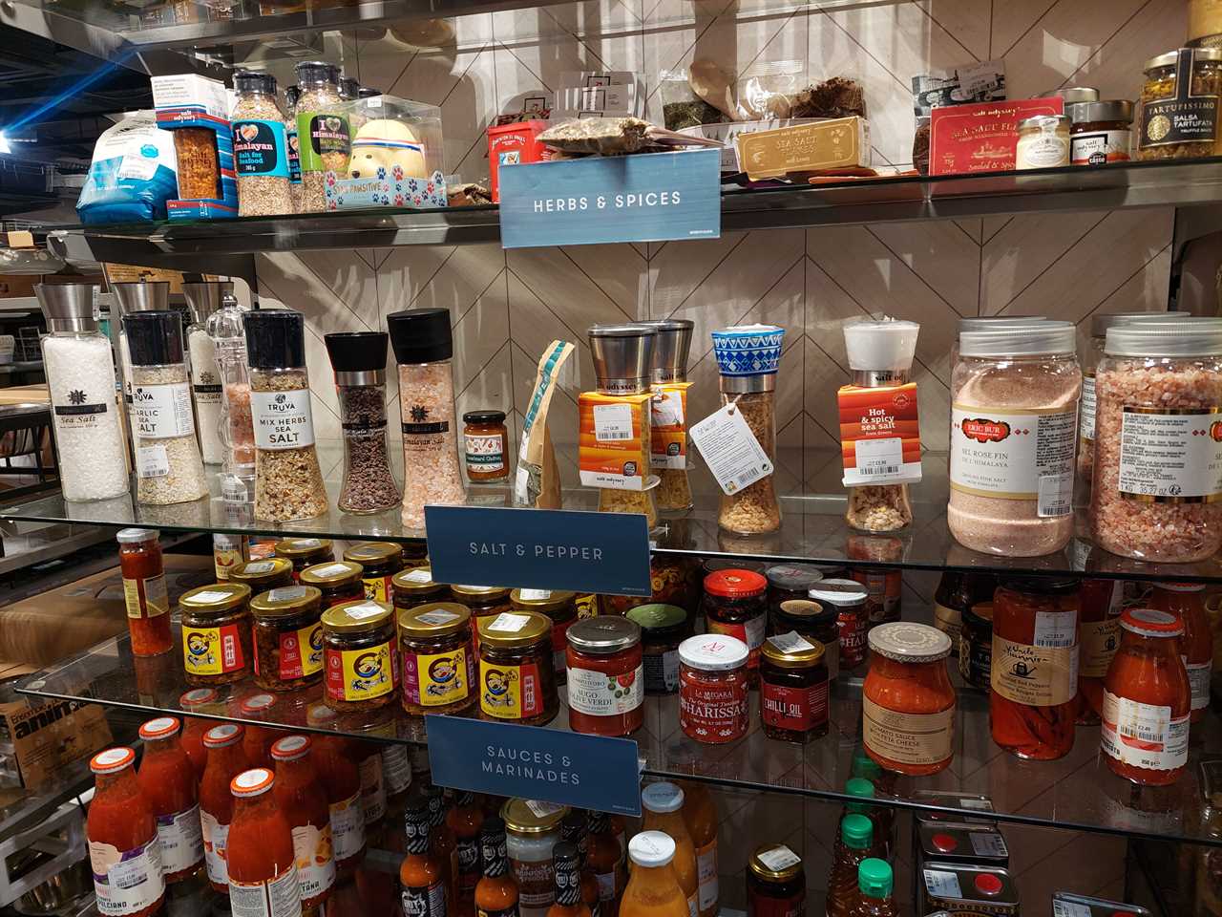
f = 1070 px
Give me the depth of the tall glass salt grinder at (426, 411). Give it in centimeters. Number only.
101.6
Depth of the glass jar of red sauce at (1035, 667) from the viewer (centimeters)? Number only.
90.8
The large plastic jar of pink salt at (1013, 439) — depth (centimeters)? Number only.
82.8
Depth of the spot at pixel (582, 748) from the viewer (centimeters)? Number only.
93.8
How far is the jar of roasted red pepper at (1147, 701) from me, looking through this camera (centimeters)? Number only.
86.0
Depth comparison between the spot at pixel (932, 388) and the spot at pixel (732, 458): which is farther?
spot at pixel (932, 388)
